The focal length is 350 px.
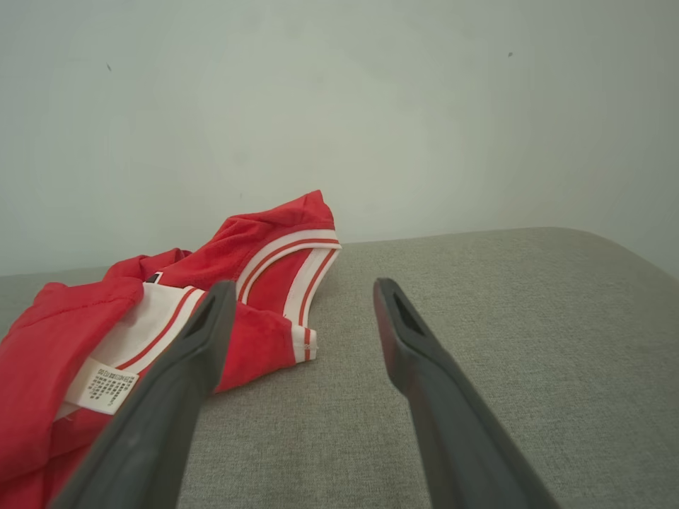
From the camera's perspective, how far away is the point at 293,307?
28.4 cm

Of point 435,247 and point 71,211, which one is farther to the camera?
point 71,211

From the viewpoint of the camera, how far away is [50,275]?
0.420 m

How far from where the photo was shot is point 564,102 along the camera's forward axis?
1.632 feet

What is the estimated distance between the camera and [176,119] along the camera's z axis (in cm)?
48.9

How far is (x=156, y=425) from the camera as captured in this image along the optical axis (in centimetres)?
6.1

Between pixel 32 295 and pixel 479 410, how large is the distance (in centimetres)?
46.9

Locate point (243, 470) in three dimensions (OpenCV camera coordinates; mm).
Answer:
(-52, 117, 183)

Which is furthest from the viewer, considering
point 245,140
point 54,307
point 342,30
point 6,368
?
point 245,140

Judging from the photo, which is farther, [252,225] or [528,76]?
[528,76]

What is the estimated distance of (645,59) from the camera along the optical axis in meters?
0.474

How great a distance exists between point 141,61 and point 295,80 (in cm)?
21.4

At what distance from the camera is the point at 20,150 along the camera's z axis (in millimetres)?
496

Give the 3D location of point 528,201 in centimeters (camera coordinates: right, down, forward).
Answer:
(29.6, -8.4, 56.2)

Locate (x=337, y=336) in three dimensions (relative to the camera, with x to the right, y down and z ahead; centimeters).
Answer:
(-0.2, 6.3, 26.7)

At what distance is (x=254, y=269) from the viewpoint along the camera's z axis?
0.275 metres

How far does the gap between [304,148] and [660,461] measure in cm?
48.0

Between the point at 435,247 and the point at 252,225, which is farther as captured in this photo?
the point at 435,247

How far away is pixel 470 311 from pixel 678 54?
1.668 ft

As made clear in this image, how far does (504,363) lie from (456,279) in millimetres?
105

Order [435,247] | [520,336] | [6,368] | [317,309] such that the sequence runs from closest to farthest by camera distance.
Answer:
[6,368]
[520,336]
[317,309]
[435,247]

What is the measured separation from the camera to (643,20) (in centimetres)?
45.3
